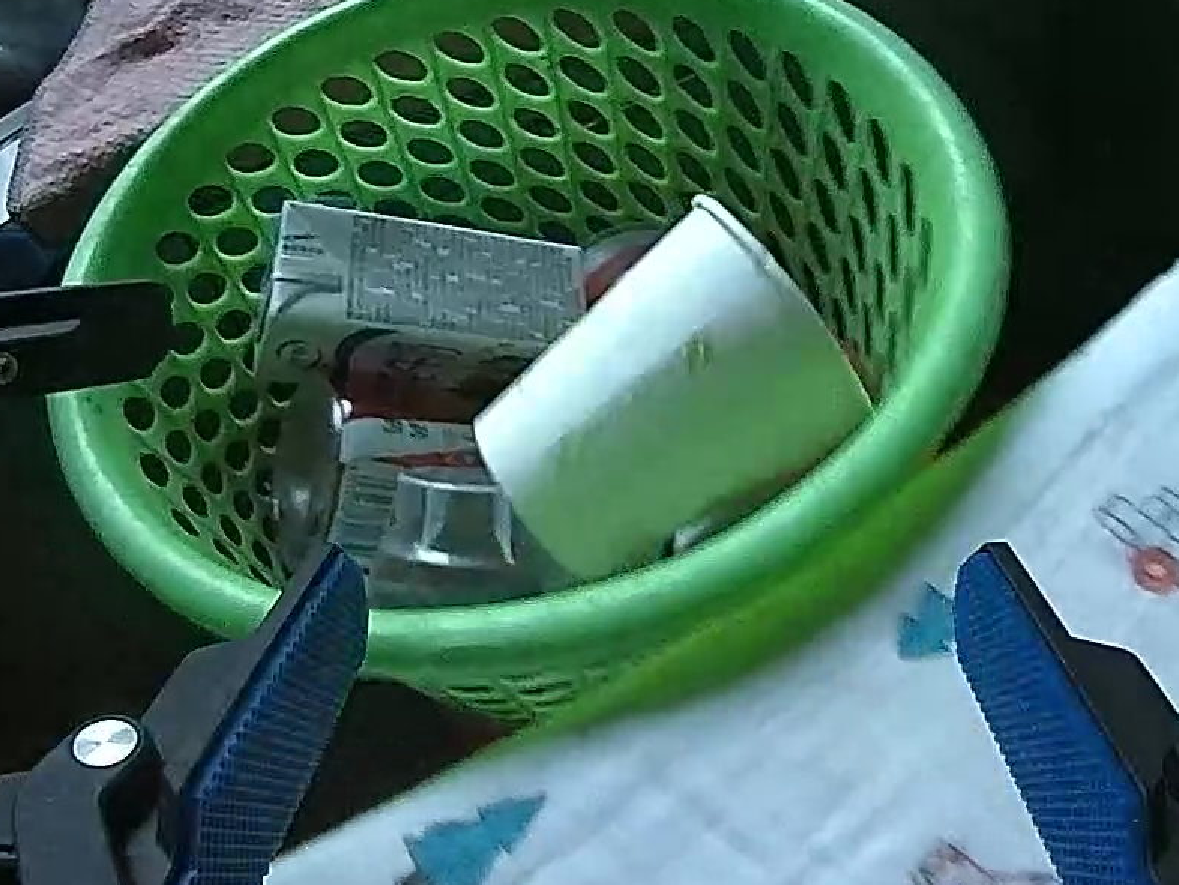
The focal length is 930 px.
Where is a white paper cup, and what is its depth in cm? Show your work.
Position in the image: (702, 386)
Edge pixels: (541, 546), (799, 290)
Span in the image = √((799 − 541)² + (546 − 290)²) = 363 px
True span ≈ 8.7 cm
Depth = focal length × true span / span in the image = 930 × 8.7 / 363 = 22.3 cm
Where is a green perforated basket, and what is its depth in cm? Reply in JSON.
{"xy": [560, 95], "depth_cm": 36.2}
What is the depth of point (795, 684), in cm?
16.6
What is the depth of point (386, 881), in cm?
14.5
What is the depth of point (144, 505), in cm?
19.3
